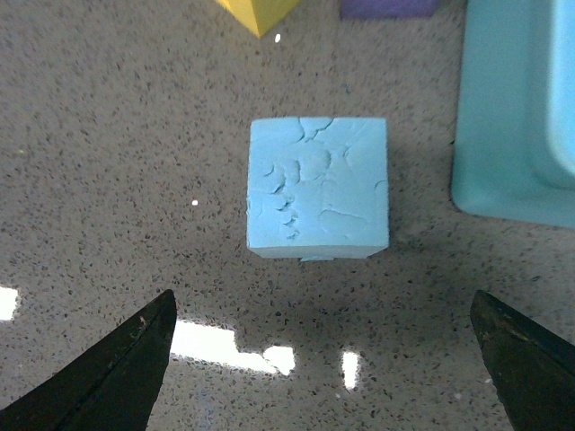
Operator: Where along the depth axis is the block at pixel (x=319, y=186), counting from the camera?
Robot: about 14.9 cm
Operator: Estimate the distance from the camera to point (x=349, y=267).
Robot: about 20.0 cm
Operator: So how far away from us is point (x=223, y=206) in this picture?
Robot: about 21.0 cm
Operator: How far from the camera would you say point (x=474, y=284) is?
Robot: about 19.4 cm
Operator: What is the Euclidean distance between the block at pixel (x=319, y=186) and point (x=349, y=267)?
Robot: about 6.8 cm
Operator: which of point (x=354, y=170) and point (x=239, y=204) does the camera see from farther away
Robot: point (x=239, y=204)
Operator: What's the length of the vector from point (x=527, y=65) to point (x=354, y=170)?
Robot: about 7.1 cm
Operator: please estimate depth for point (x=527, y=65)
Robot: about 12.5 cm
